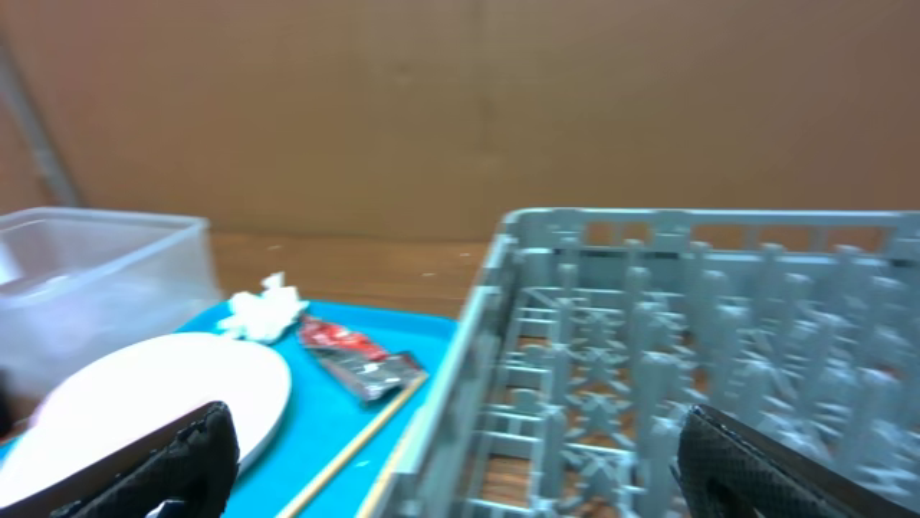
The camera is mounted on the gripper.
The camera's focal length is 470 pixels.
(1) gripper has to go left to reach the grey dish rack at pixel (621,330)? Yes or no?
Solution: no
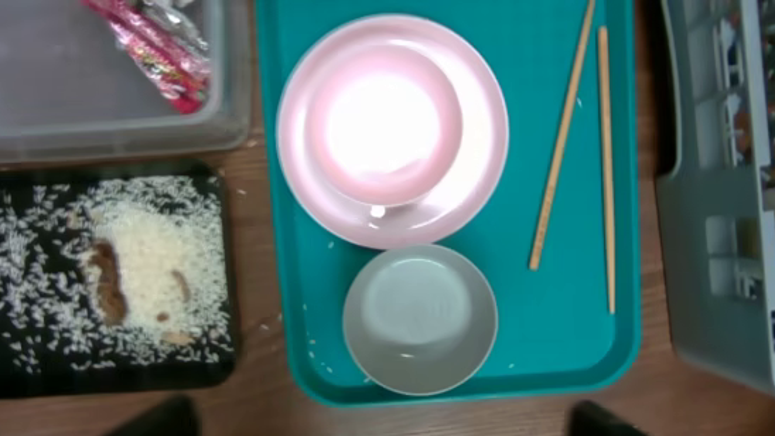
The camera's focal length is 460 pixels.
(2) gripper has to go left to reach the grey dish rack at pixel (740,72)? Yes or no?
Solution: no
